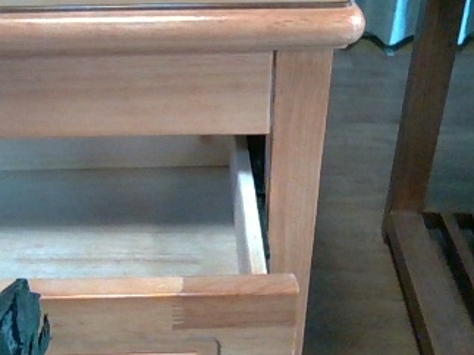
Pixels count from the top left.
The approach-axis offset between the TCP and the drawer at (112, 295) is 13.5 cm.
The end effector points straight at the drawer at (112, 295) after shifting 5.8 cm to the left and 12.6 cm down.
